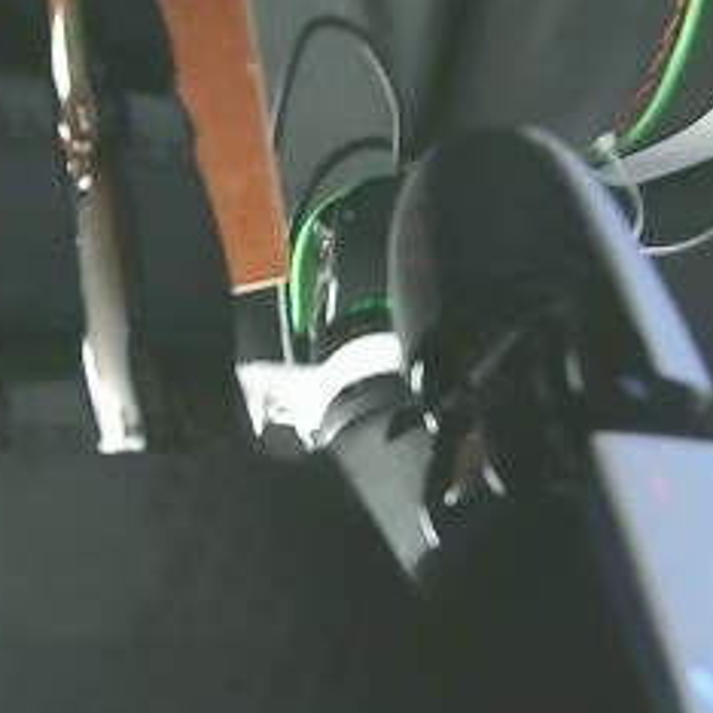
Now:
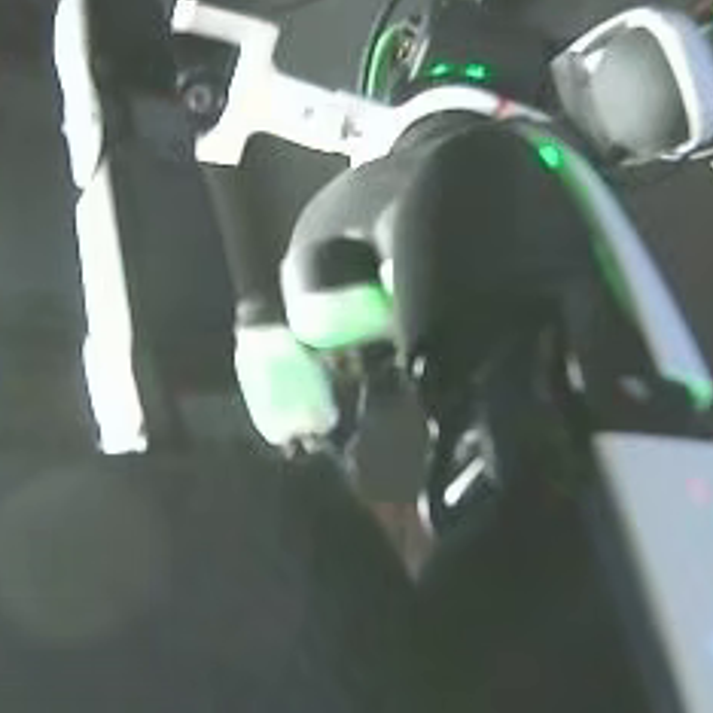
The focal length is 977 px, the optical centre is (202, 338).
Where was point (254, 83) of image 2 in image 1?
hidden
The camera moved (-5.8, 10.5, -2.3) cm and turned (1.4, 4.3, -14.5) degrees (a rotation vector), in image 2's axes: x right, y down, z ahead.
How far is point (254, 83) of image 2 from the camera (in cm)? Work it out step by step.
Same point in image 1: hidden, so can't triangulate
Depth by eye ≈ 34.5 cm
